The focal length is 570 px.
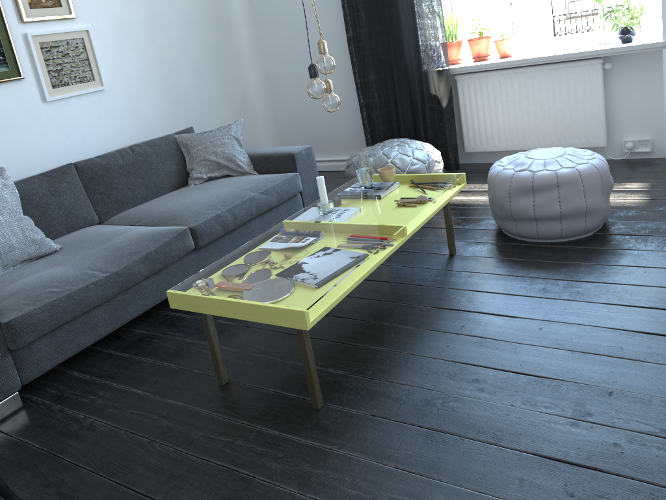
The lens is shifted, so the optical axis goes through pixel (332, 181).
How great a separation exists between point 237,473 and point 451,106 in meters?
3.12

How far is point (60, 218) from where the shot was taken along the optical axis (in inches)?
121

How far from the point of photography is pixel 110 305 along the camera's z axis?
2.50 m

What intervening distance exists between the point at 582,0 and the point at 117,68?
3227 millimetres

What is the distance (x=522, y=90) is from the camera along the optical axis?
4.04 m

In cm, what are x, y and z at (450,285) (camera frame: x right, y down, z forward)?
(52, 46, 255)

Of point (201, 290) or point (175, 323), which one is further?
point (201, 290)

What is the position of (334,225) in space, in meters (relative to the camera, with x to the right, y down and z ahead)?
(0.03, 0.85, 11.07)

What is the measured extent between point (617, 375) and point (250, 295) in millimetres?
9663

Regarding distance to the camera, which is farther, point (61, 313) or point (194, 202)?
point (194, 202)

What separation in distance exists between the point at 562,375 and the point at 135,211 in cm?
244

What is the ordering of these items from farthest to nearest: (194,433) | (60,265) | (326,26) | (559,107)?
1. (326,26)
2. (559,107)
3. (60,265)
4. (194,433)

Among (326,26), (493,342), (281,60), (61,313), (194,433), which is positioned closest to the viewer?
(194,433)

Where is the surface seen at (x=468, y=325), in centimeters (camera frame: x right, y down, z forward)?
(52, 55, 220)

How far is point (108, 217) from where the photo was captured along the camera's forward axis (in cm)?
331

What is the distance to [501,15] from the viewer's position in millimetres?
4408

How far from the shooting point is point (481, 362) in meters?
1.96

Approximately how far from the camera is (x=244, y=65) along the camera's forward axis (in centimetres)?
495

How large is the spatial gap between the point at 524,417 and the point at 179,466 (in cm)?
103

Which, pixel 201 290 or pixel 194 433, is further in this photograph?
pixel 201 290

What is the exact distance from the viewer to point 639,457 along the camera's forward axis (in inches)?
57.1

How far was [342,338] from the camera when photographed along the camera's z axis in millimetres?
2270

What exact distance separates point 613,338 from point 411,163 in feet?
6.18
